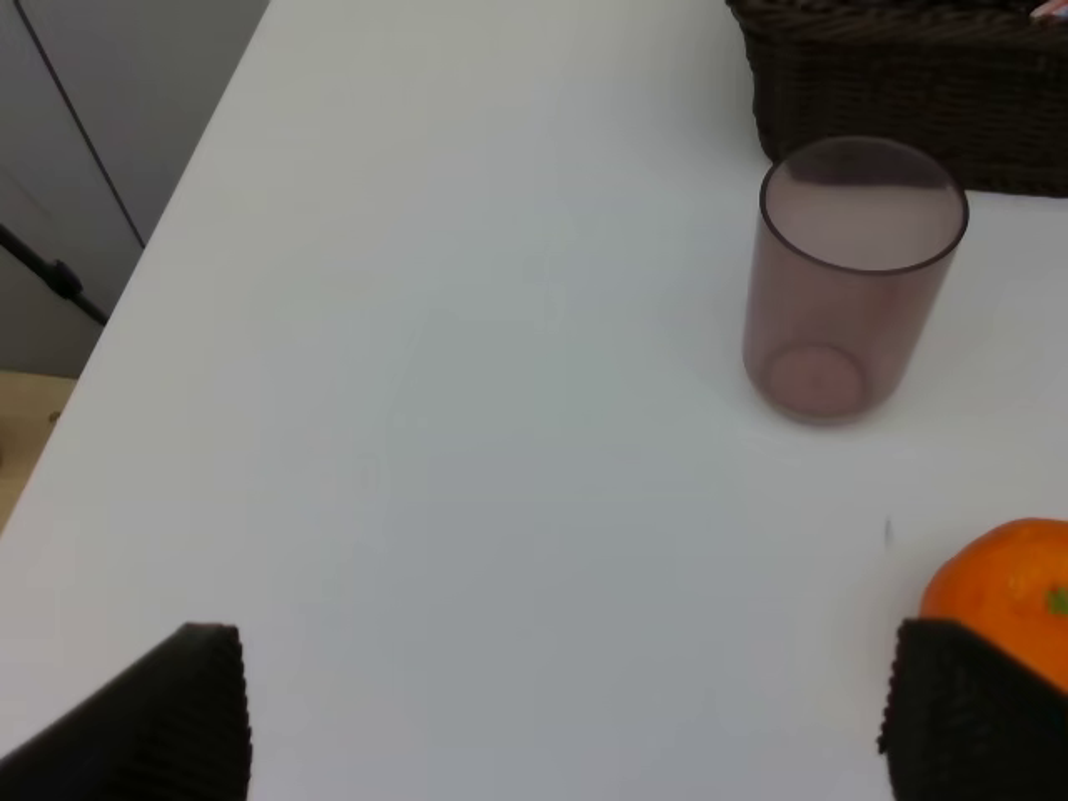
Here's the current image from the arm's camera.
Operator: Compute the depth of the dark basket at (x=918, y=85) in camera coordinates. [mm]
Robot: Roughly 390 mm
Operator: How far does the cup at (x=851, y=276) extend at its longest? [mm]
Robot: Roughly 104 mm
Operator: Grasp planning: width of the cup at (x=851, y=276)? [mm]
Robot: Roughly 60 mm
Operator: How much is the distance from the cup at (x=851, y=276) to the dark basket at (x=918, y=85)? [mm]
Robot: Roughly 126 mm
